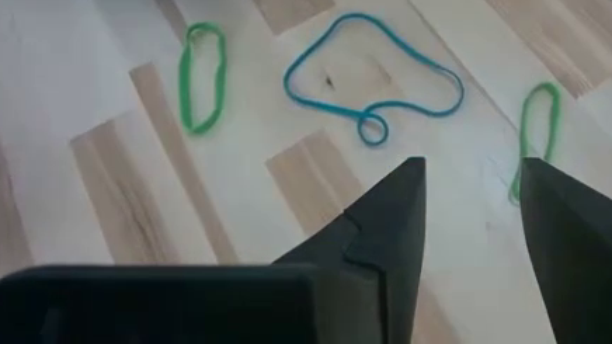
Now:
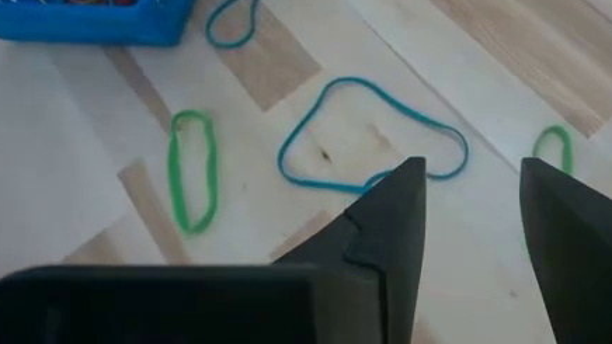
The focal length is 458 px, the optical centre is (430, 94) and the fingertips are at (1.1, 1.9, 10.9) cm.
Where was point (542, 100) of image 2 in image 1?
[538, 59]
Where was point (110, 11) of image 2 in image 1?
out of view
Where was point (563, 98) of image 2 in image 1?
[558, 61]
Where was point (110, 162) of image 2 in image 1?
[123, 60]
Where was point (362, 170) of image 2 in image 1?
[362, 98]
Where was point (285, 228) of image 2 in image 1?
[286, 139]
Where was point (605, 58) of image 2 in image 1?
[602, 31]
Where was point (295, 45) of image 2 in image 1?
out of view
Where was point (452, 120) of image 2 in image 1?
[451, 64]
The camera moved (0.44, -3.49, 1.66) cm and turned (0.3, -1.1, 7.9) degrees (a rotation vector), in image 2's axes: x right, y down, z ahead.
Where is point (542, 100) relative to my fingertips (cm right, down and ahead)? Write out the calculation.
Same point in image 1: (538, 59)
Lens distortion: small
Without the rotation = (538, 59) rotated by (-0.3, 1.1, -7.9) degrees = (542, 46)
Disparity in y = 46 − 100 = -54 px
Pixels from centre = 46 − 94 = -48 px
Depth = (focal length × move down − pixels from centre × move ahead) / disparity = (458 × (-3.49) − (-48) × 1.66) / (-54) = (-1598.42 − (-79.68)) / (-54) = -1518.74 / (-54) = 28.1 cm
Right of the camera = (x − centre x) × depth / focal length = (542 − 430) × 28.1 / 458 = 6.9 cm
Down from the camera = (y − centre y) × depth / focal length = (100 − 94) × 28.1 / 458 = 0.4 cm
From the fingertips = (right, down, depth) − fingertips = (6.9, 0.4, 28.1) − (1.1, 1.9, 10.9) = (5.8, -1.5, 17.2) cm
Is that point where the fingertips would close? no
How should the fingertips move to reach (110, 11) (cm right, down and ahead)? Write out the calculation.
Same point in image 1: out of view, so can't triangulate
Estimated depth ≈ 26.1 cm
Right of the camera ≈ -18.5 cm
Down from the camera ≈ -4.8 cm
From the fingertips = (right, down, depth) − fingertips = (-18.5, -4.8, 26.1) − (1.1, 1.9, 10.9) = (-19.6, -6.7, 15.2) cm
Is that point where the fingertips would close? no
